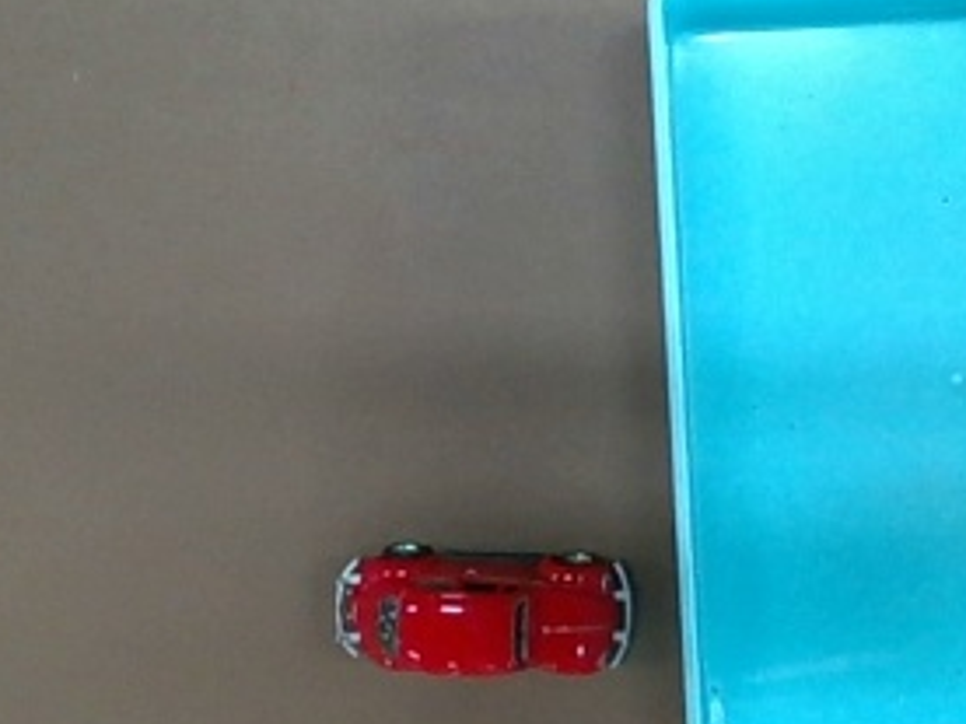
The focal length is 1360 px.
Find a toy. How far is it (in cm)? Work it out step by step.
Pixel: (488, 613)
Endpoints: (337, 612), (631, 612)
Span in the image = 631 − 337 = 294 px
Actual span ≈ 11.6 cm
Depth = focal length × actual span ÷ span in the image = 1360 × 11.6 ÷ 294 = 53.7 cm
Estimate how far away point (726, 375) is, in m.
0.544
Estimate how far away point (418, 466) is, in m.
0.547
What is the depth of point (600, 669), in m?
0.549
